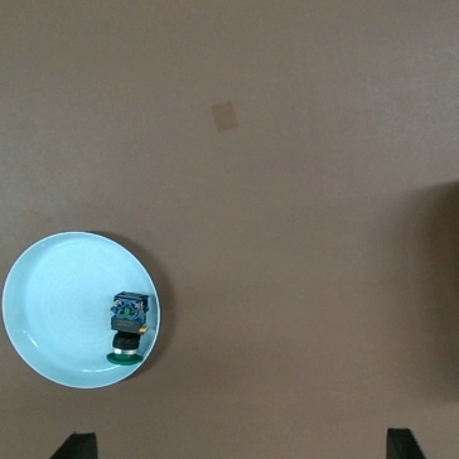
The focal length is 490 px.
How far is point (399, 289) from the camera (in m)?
0.558
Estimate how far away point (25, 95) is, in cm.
54.7
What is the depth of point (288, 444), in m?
0.590
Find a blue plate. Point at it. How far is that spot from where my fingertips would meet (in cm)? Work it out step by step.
Where the fingertips would meet: pixel (245, 440), depth ≈ 16.4 cm
Blue plate: pixel (63, 281), depth ≈ 57.3 cm
Ahead = object depth - fingertip depth = 57.3 - 16.4 = 40.9 cm
Right of the fingertips ≈ -24.0 cm
Down from the fingertips ≈ -3.1 cm
Distance = √(ahead² + right² + down²) = √(40.9² + (-24.0)² + (-3.1)²) = 47.5 cm
